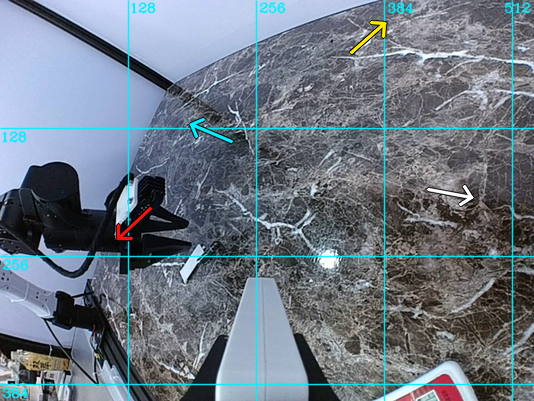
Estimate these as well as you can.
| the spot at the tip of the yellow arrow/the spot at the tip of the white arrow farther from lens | the spot at the tip of the yellow arrow |
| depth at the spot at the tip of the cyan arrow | 616mm |
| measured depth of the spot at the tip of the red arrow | 320mm |
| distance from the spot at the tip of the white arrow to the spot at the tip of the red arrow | 373mm |
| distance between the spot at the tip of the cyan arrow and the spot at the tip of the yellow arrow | 447mm |
